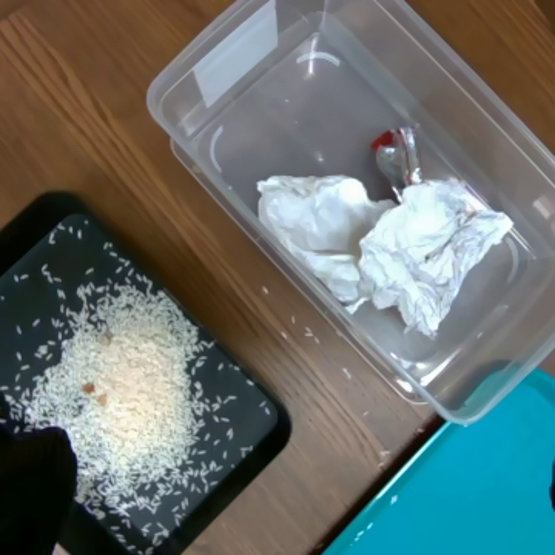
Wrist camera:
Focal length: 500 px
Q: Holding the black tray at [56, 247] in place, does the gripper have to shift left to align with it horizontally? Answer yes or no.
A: yes
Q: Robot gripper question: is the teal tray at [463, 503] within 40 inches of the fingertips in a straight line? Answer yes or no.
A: yes
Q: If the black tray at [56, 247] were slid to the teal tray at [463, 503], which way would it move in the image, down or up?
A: down
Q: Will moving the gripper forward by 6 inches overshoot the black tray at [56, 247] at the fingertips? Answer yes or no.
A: no
